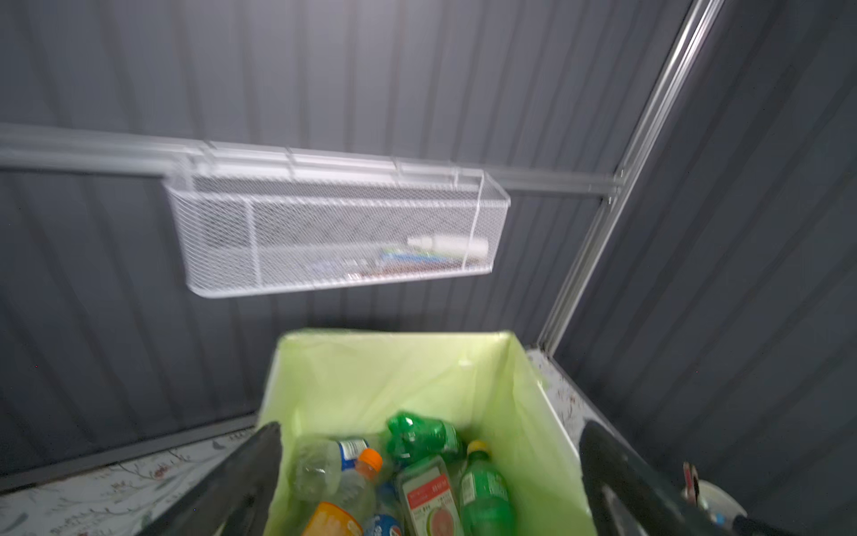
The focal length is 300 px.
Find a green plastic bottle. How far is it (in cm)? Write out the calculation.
Location: (486, 507)
Edge pixels: (460, 491), (507, 487)
Span in pixels = sqrt((507 - 460)**2 + (491 - 487)**2) = 47 px
Physical span ~ 5.8 cm
Distance from the camera = focal length * physical span / span in pixels = 300 * 5.8 / 47 = 37.0 cm
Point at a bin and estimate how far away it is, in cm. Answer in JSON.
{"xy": [343, 378], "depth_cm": 37.9}
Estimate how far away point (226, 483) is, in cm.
7.0
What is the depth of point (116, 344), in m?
0.427
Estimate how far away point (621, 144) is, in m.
0.624
